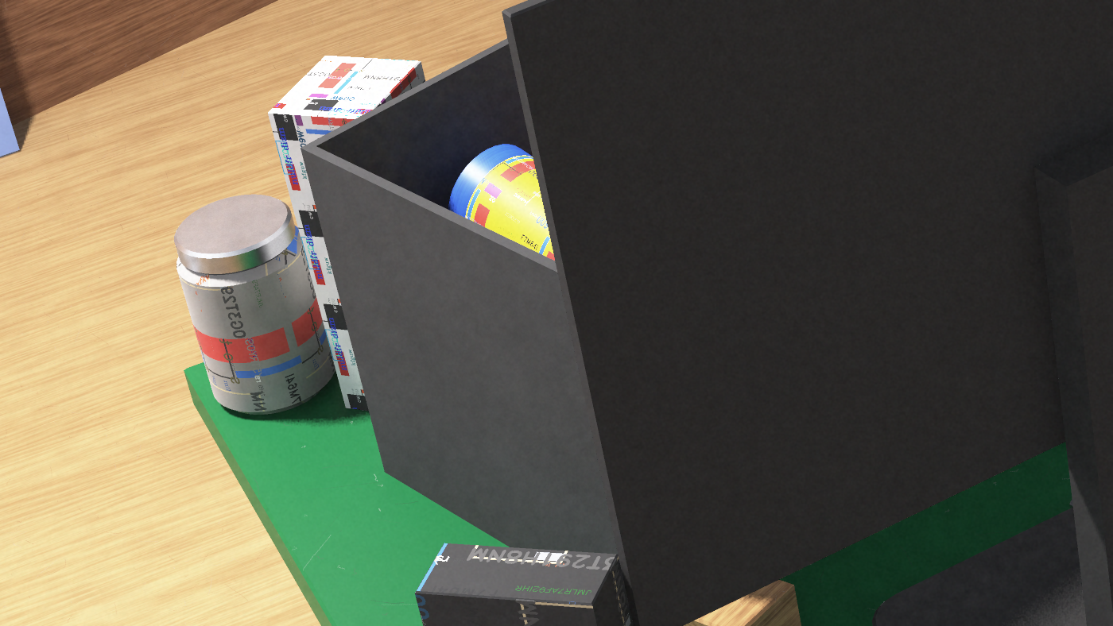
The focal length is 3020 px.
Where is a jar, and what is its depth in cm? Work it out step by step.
Pixel: (253, 304)
Opposite edges: (224, 198), (280, 411)
Span in pixels = √((280 − 224)² + (411 − 198)²) = 220 px
True span ≈ 13.4 cm
Depth = focal length × true span ÷ span in pixels = 3020 × 13.4 ÷ 220 = 183.9 cm
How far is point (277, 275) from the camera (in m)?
1.797
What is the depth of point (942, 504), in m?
1.642
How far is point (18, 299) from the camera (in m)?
3.676
